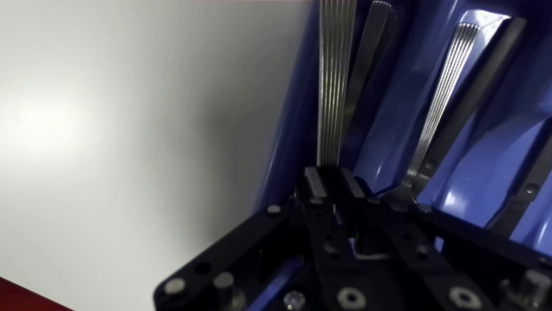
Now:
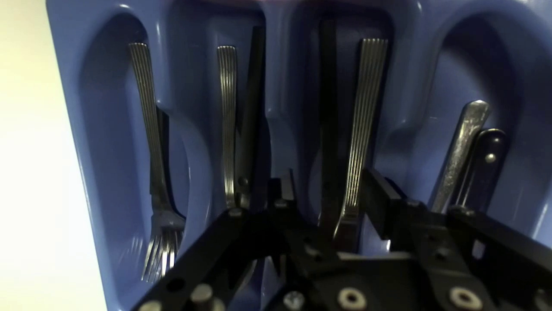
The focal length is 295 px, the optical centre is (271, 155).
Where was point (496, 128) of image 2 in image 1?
out of view
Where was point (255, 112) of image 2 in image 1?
[474, 100]
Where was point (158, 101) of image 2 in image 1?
[417, 66]
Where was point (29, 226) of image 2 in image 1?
[139, 162]
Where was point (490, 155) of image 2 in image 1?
out of view
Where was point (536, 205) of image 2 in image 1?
out of view
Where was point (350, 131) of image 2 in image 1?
out of view
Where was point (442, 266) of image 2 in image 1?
on the gripper
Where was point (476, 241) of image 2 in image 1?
on the gripper
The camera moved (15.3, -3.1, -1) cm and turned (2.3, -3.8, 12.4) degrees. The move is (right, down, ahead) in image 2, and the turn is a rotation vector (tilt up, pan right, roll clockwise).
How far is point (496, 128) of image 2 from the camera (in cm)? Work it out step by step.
Match in image 1: out of view, so can't triangulate
Estimated depth ≈ 17.6 cm
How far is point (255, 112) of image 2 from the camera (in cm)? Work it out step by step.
Match in image 1: (474, 100)
Lens distortion: small
Without the rotation = (474, 100) rotated by (-2.3, 3.8, -12.4) degrees = (486, 64)
Disparity in x = 486 - 255 = 231 px
Pixels from centre = 486 - 271 = 215 px
Depth = (focal length * move right - pixels from centre * move ahead) / disparity = (295 * 15.3 - 215 * (-1)) / 231 = (4513.5 - (-215)) / 231 = 4728.5 / 231 = 20.5 cm
